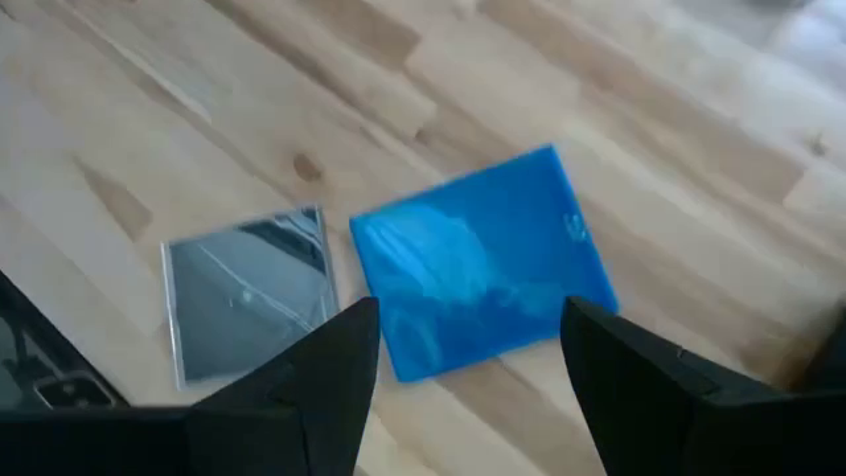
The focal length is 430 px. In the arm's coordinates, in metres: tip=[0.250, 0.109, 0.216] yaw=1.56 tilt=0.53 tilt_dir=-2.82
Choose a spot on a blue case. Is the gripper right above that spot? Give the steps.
Blue case: pixel (477, 250)
Spot straight below the gripper: (499, 305)
Offset right in the image ≈ -0.015 m
Offset up in the image ≈ 0.042 m
Image right, in the arm's axes = (cos(yaw), sin(yaw)) = (cos(1.56), sin(1.56)) = (0.011, 1.000)
Image up, in the arm's axes = (-sin(yaw), cos(yaw)) = (-1.000, 0.011)
Move = offset right × image right + offset up × image up = -0.015 × (0.011, 1.000) + 0.042 × (-1.000, 0.011) = (-0.042, -0.015) m
Goal = tip + move = (0.250, 0.109) + (-0.042, -0.015) = (0.208, 0.094) m
Length of the move = √((-0.042)² + (-0.015)²) = 0.045 m
Lined up (within 0.02 m)? 0.045 ≥ 0.02, so no
